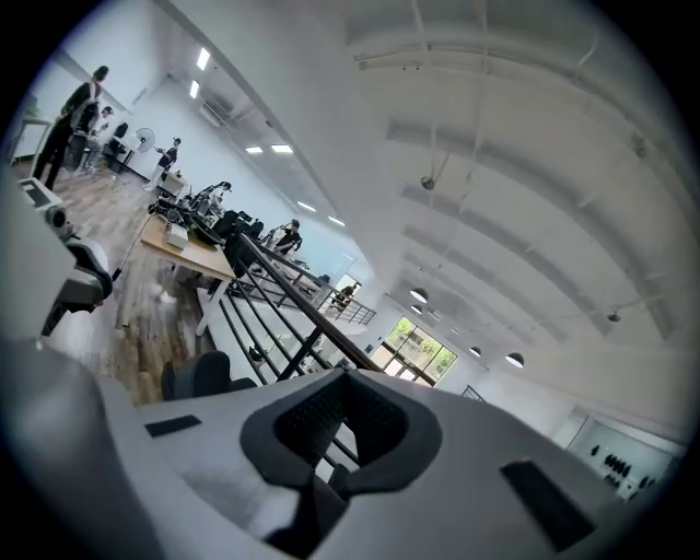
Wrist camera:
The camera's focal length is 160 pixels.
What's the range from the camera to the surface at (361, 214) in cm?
Roughly 323 cm
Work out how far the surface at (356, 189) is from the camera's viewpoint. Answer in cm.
Roughly 262 cm
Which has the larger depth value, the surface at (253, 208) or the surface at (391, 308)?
The surface at (391, 308)
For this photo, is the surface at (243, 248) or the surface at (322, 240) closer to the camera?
The surface at (243, 248)
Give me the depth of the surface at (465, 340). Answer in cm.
Roughly 590 cm
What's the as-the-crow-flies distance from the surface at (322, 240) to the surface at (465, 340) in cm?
Roughly 744 cm
